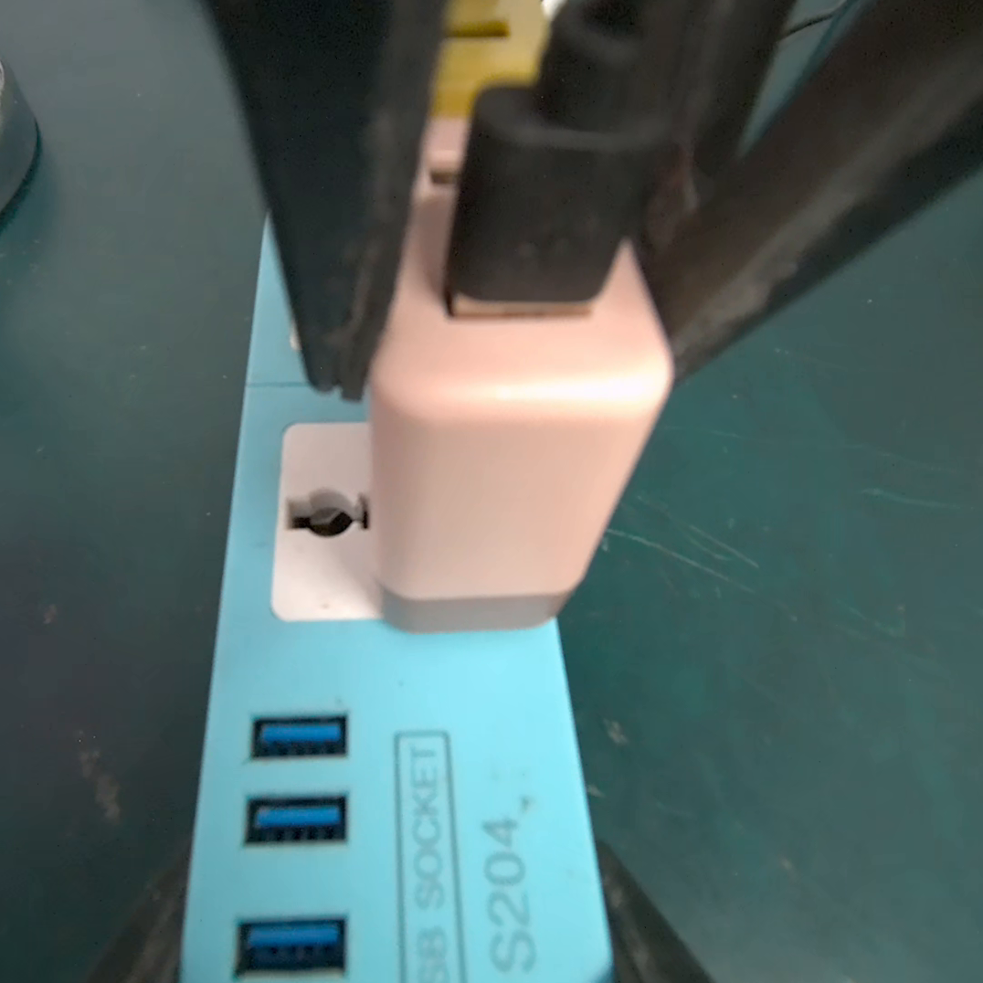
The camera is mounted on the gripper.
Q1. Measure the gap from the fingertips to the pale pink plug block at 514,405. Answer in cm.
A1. The Euclidean distance from the gripper fingertips to the pale pink plug block at 514,405 is 7.3 cm.

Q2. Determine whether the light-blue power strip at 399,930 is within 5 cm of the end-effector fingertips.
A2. yes

